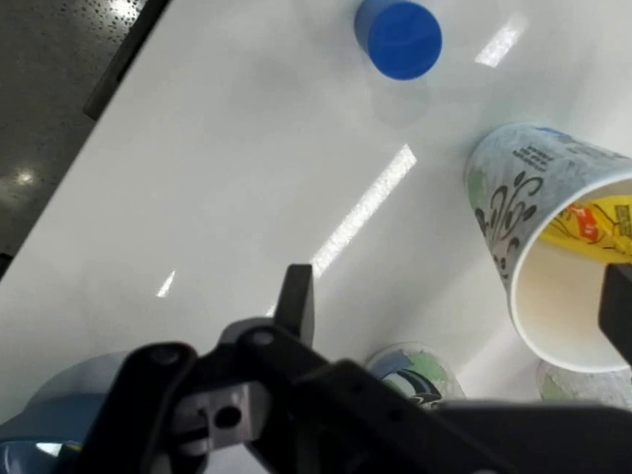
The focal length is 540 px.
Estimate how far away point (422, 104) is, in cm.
28.2
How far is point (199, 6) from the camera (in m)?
0.252
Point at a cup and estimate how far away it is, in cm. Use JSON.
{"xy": [511, 195], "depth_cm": 22.7}
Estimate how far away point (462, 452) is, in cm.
7.4
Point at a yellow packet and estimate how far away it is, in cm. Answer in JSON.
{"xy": [614, 228], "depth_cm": 25.7}
